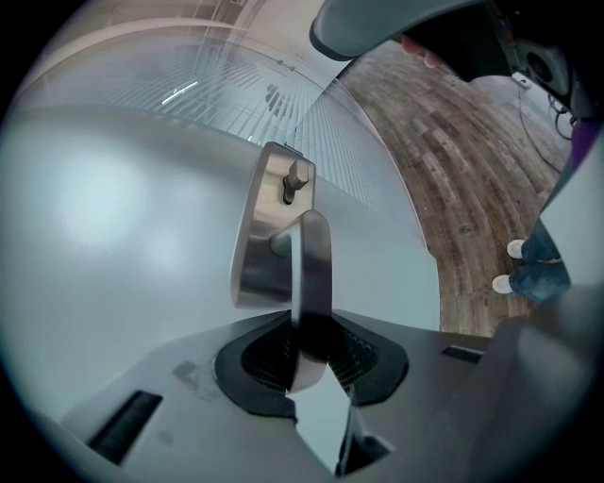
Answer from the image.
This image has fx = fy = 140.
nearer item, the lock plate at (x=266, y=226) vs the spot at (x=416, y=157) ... lock plate at (x=266, y=226)
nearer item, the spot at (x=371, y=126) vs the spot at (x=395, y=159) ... spot at (x=395, y=159)
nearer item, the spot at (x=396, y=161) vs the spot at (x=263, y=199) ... spot at (x=263, y=199)
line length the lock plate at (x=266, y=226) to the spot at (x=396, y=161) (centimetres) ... 149
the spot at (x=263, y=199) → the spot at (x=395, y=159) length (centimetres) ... 151
